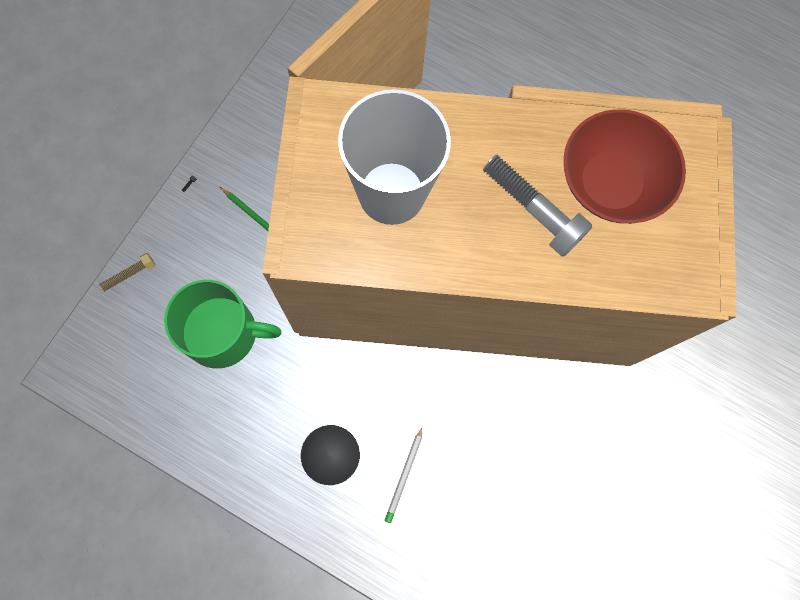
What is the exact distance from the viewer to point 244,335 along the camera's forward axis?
0.833 meters

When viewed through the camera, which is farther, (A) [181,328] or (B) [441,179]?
(A) [181,328]

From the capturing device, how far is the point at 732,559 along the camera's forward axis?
2.779ft

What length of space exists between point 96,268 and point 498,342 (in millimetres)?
1328

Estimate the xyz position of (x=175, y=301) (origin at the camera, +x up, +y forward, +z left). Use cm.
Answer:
(-0.2, 82.9, 25.3)

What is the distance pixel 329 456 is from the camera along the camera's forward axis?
2.611 feet

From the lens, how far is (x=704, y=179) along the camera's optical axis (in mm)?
679

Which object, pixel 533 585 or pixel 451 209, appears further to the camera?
pixel 533 585

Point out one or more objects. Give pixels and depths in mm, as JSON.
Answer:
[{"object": "pencil", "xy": [403, 477], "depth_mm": 850}, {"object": "cup", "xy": [393, 152], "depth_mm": 651}]

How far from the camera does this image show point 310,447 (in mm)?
805

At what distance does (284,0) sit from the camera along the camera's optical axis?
203.0cm

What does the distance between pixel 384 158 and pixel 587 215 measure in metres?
0.191

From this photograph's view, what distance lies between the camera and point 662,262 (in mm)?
658

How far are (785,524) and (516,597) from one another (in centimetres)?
32.8

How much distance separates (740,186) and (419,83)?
44.3 centimetres

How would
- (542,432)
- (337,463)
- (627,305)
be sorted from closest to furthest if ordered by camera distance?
(627,305) → (337,463) → (542,432)

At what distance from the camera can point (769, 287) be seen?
0.929 meters

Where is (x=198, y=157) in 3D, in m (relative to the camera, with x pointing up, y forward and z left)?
(0.184, 0.947, 0.260)
